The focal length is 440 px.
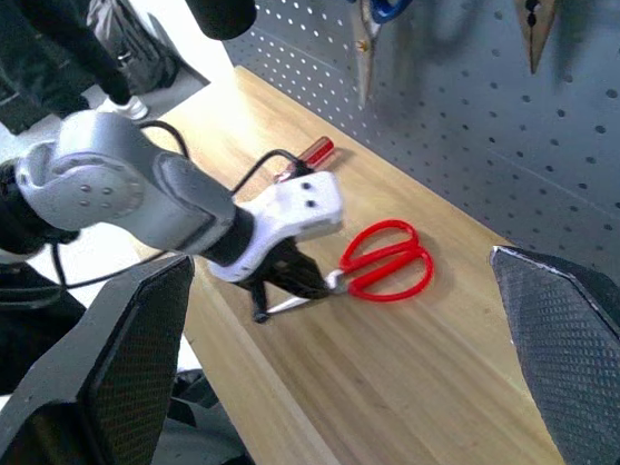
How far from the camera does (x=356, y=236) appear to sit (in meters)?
0.449

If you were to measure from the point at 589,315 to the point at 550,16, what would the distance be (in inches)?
8.17

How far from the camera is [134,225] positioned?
28.3 cm

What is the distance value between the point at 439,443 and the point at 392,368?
0.212 ft

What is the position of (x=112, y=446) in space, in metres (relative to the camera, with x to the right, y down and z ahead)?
(-0.029, 0.032, 0.064)

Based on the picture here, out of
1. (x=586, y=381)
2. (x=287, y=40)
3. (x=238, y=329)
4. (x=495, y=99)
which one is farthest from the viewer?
(x=287, y=40)

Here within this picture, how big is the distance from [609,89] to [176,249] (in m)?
0.287

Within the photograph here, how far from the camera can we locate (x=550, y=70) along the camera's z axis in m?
0.262

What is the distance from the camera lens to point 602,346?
0.066 meters

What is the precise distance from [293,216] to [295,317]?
128mm

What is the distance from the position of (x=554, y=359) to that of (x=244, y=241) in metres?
0.266

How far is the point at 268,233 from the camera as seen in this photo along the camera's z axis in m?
0.323

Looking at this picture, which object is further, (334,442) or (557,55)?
(334,442)

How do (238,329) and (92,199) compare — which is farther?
(238,329)

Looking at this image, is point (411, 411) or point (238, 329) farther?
point (238, 329)

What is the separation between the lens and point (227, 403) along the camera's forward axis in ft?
1.235

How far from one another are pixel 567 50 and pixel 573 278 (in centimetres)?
22.4

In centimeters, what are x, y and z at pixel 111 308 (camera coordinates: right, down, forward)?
(-3.3, 1.3, 7.2)

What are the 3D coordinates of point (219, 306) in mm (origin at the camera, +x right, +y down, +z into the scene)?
(-91, 75, 441)

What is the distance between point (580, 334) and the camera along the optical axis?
2.80 inches

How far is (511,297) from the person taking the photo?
9.5 centimetres

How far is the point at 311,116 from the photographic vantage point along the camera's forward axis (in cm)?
59.2

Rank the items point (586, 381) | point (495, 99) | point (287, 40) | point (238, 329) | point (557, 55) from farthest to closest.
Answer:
point (287, 40) > point (238, 329) > point (495, 99) > point (557, 55) > point (586, 381)
